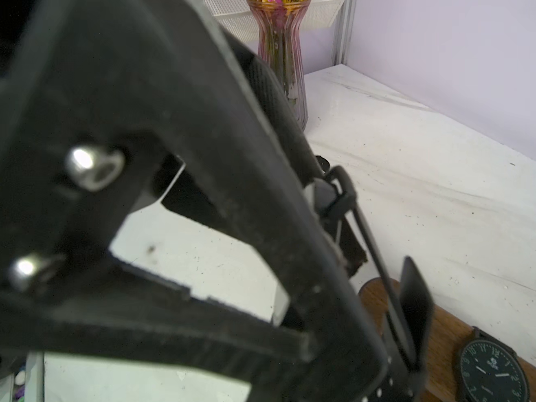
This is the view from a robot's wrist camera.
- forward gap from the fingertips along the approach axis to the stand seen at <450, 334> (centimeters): 6
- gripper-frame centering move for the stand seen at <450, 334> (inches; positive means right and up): (4, -4)
